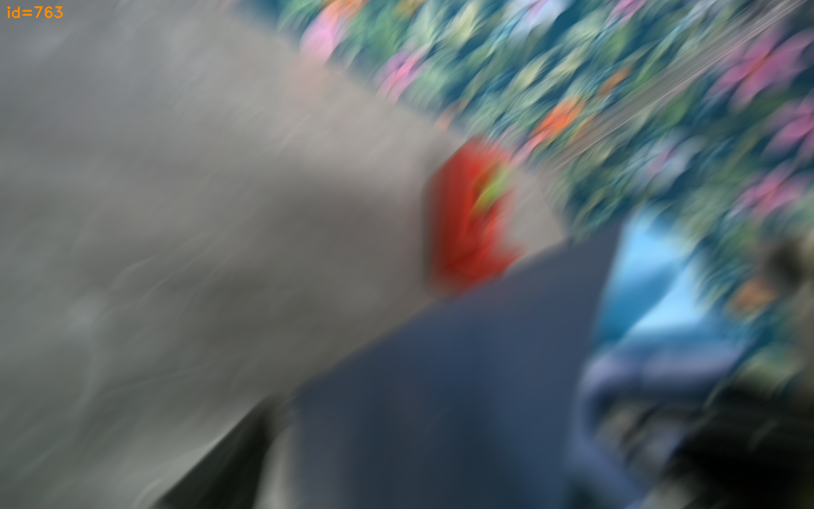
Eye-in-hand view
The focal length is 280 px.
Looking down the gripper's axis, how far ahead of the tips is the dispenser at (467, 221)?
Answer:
Around 22.0 cm forward.
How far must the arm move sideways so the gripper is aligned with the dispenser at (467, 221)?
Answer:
8.4 cm to the right, more or less.
